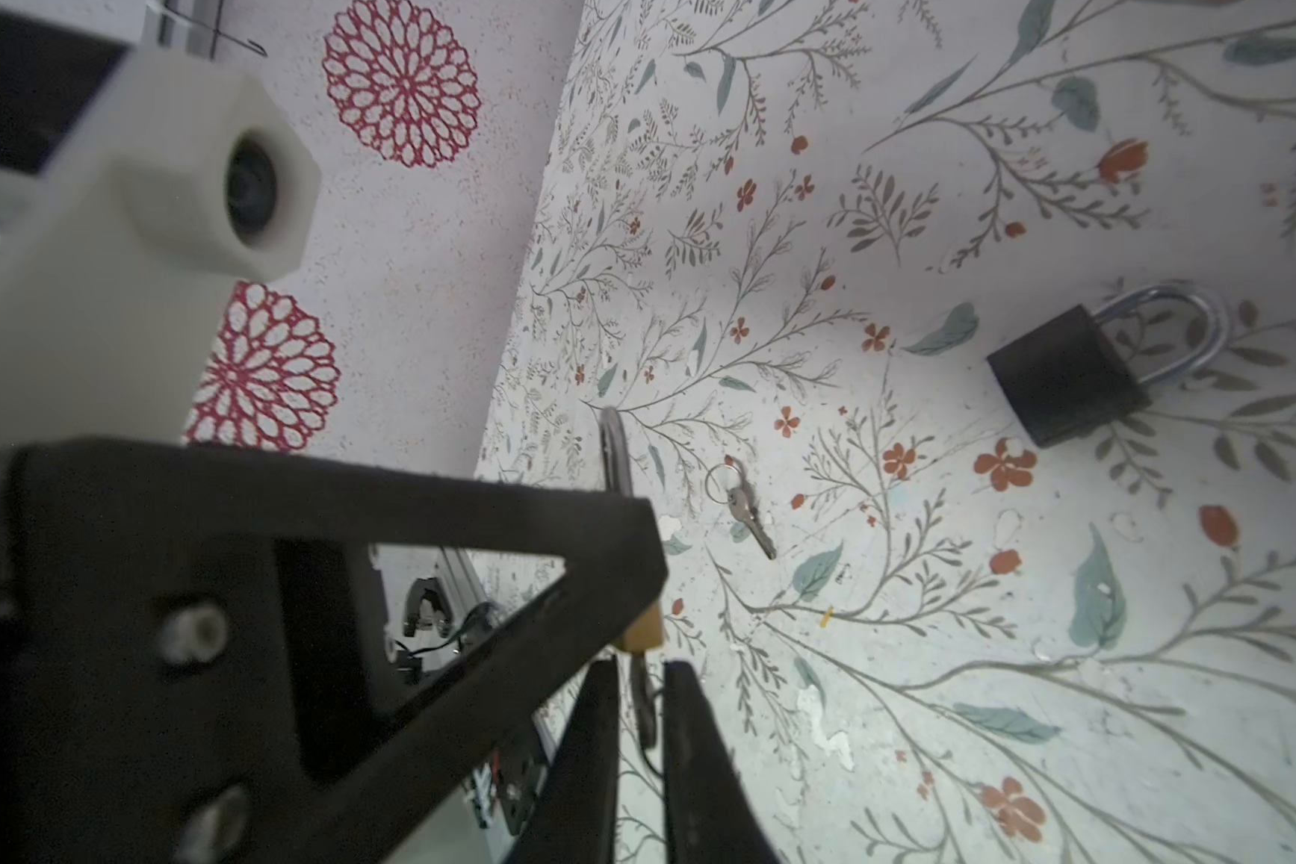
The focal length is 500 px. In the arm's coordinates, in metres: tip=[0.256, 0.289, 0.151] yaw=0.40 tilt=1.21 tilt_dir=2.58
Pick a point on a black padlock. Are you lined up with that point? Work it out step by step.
Black padlock: pixel (1067, 380)
Going straight down, the gripper lands at: (636, 690)
Error right in the image ≈ 0.049 m
Error up in the image ≈ 0.072 m
Image right, in the arm's axes = (cos(yaw), sin(yaw)) = (cos(0.40), sin(0.40)) = (0.921, 0.389)
Image up, in the arm's axes = (-sin(yaw), cos(yaw)) = (-0.389, 0.921)
Move = error right * image right + error up * image up = 0.049 * (0.921, 0.389) + 0.072 * (-0.389, 0.921) = (0.017, 0.085) m
Target = tip + move = (0.256, 0.289) + (0.017, 0.085) = (0.273, 0.374) m
Distance to move = sqrt(0.017^2 + 0.085^2) = 0.087 m
Lined up (within 0.02 m)? 0.087 >= 0.02, so no
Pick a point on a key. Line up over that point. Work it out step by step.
Key: pixel (743, 511)
Going straight down, the gripper lands at: (636, 690)
Error right in the image ≈ -0.093 m, after correcting for the viewing angle (in raw pixels, the point is right of the landing spot)
Error up in the image ≈ 0.062 m
Image right, in the arm's axes = (cos(yaw), sin(yaw)) = (cos(0.40), sin(0.40)) = (0.921, 0.389)
Image up, in the arm's axes = (-sin(yaw), cos(yaw)) = (-0.389, 0.921)
Move = error right * image right + error up * image up = -0.093 * (0.921, 0.389) + 0.062 * (-0.389, 0.921) = (-0.110, 0.021) m
Target = tip + move = (0.256, 0.289) + (-0.110, 0.021) = (0.146, 0.310) m
Distance to move = sqrt((-0.110)^2 + 0.021^2) = 0.112 m
Lined up to begin with (within 0.02 m)? 0.112 >= 0.02, so no
